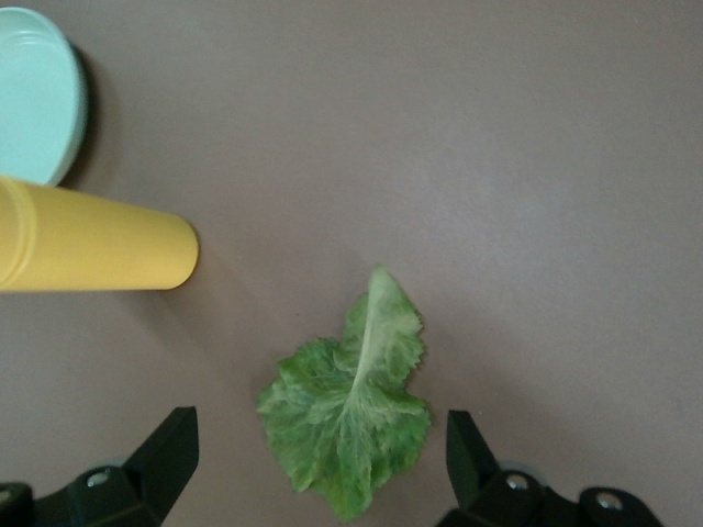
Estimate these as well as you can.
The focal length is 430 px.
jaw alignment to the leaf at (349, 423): 0.9 centimeters to the right; 6.3 centimeters down
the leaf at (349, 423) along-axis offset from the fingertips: 12.1 centimeters
